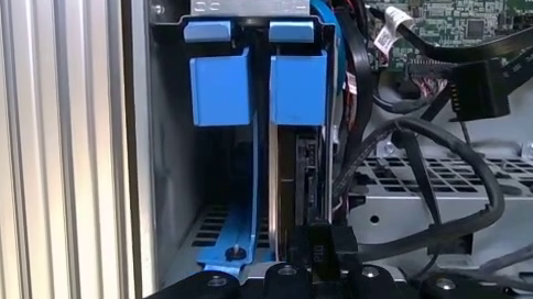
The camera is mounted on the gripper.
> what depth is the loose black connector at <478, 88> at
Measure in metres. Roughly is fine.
The camera is 0.10m from the loose black connector at <478, 88>.
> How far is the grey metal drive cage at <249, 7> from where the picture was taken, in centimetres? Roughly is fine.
It's 16cm away.
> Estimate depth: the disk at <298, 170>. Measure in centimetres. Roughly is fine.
It's roughly 17cm from the lens.
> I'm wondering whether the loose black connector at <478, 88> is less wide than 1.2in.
yes
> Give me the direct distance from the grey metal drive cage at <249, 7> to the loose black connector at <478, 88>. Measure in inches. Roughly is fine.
About 3in, straight-line.
